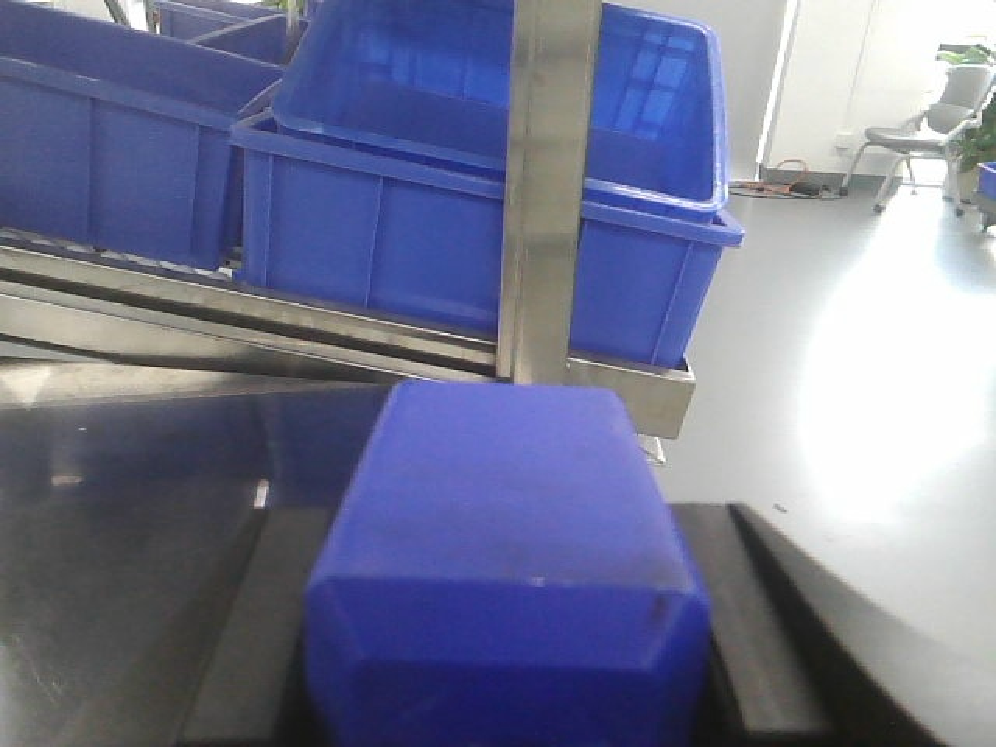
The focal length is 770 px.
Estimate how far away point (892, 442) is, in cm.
190.9
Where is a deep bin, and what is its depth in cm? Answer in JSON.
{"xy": [364, 229], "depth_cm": 70.6}
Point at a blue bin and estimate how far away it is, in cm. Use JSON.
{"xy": [506, 595], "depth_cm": 7.4}
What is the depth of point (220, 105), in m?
0.955
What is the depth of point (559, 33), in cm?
60.0
